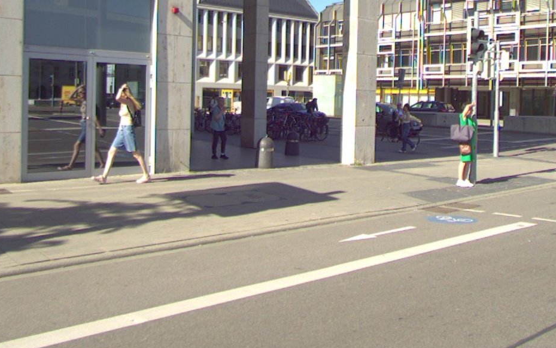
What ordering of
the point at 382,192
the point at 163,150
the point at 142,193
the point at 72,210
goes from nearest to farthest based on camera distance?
1. the point at 72,210
2. the point at 142,193
3. the point at 382,192
4. the point at 163,150

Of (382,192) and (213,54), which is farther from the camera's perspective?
(213,54)

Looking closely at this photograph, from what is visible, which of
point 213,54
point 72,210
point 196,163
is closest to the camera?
point 72,210

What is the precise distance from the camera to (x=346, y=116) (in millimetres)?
15554

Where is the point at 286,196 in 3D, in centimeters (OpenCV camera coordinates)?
(14, 35, 994)

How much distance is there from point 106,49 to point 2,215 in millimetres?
4188

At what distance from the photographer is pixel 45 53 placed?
1016 cm

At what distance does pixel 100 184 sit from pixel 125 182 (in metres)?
0.50

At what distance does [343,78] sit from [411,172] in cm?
338

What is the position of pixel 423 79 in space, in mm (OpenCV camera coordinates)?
(14342, -8870, 57727)

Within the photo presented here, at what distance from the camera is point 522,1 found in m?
53.8

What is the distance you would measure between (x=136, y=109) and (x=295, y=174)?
3.68 m

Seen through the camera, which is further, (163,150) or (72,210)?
(163,150)

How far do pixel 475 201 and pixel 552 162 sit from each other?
7822 mm

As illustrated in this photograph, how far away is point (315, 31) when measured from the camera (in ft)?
237

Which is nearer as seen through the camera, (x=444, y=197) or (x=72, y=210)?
(x=72, y=210)

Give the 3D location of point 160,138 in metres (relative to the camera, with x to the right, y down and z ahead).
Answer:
(-2.31, -0.68, 11.69)

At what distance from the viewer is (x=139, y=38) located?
11.2 metres

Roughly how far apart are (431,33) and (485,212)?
52.0 meters

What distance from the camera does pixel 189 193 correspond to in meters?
9.68

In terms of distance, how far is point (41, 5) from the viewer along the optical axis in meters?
10.0

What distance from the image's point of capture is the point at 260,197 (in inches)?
382

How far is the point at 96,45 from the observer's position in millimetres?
10697
